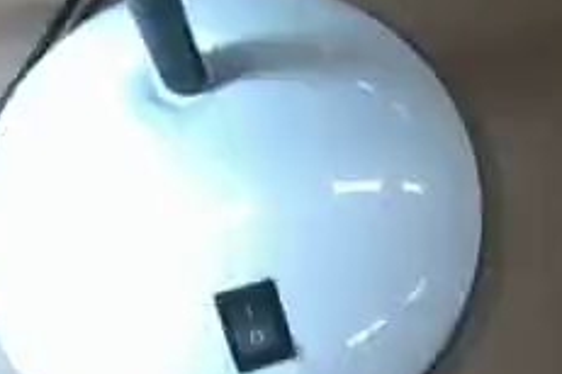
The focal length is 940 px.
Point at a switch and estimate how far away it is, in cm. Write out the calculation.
Location: (256, 329)
Edge pixels: (242, 287), (269, 365)
Size in the image = √((269 − 242)² + (365 − 287)²) = 83 px
Actual size ≈ 2.2 cm
Depth = focal length × actual size / size in the image = 940 × 2.2 / 83 = 24.9 cm
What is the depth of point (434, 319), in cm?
25.3
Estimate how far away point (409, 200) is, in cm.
25.8
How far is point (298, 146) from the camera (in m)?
0.256
